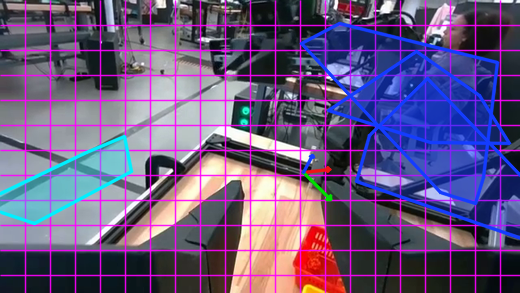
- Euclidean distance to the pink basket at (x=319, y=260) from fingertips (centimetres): 45
